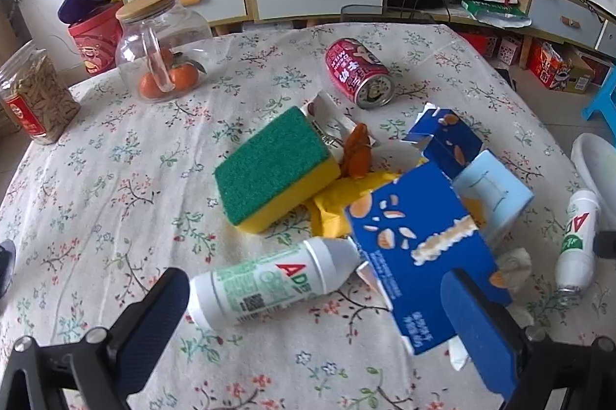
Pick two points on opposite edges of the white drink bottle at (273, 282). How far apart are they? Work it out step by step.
True size ≈ 3.2 cm
Opposite edges: (265, 256), (281, 307)
Size in pixels = √((281 − 265)² + (307 − 256)²) = 53 px
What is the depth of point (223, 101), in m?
0.321
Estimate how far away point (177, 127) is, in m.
0.304
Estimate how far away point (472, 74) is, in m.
0.353
